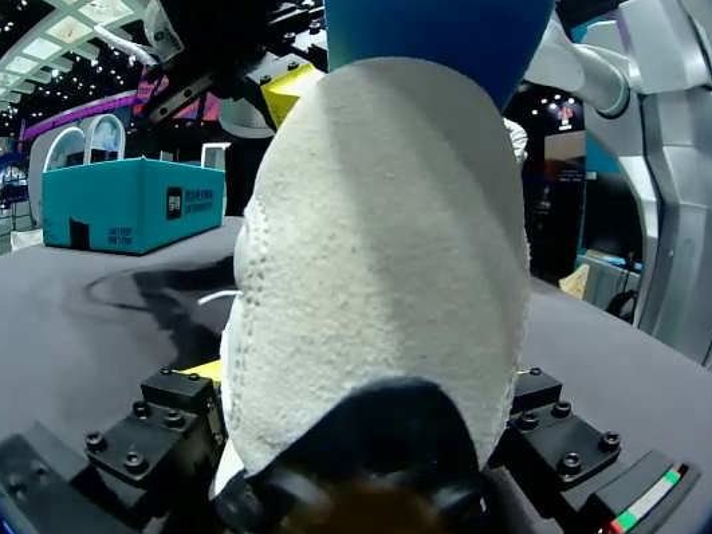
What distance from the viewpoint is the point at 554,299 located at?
30.7 cm

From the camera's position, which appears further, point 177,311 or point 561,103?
point 561,103

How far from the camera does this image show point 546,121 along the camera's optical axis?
3.371m

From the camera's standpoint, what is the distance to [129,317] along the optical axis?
0.560ft

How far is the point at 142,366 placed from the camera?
0.123 m

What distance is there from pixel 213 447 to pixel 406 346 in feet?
0.222

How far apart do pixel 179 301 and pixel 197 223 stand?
36.8cm

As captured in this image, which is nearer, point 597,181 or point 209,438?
point 209,438

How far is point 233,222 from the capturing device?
762mm

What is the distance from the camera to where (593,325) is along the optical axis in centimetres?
22.2

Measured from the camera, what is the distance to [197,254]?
38.0 centimetres

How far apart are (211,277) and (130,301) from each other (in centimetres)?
10.6

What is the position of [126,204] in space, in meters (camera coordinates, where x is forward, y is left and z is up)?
(0.303, 0.331, 0.086)

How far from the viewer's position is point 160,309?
197 mm

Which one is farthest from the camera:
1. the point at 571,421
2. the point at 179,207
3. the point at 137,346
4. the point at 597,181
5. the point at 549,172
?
the point at 549,172

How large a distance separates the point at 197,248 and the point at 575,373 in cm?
50.1

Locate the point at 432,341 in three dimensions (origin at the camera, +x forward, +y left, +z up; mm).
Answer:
(45, -13, -12)

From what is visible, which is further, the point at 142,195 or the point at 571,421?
the point at 142,195

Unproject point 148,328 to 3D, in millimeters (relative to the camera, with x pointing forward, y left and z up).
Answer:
(165, 153, -46)

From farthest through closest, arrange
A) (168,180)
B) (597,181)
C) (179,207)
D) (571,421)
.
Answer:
(597,181)
(179,207)
(168,180)
(571,421)

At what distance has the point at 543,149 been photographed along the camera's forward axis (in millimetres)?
3694

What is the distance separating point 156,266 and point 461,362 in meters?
0.376

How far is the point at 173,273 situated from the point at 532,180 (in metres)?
5.351
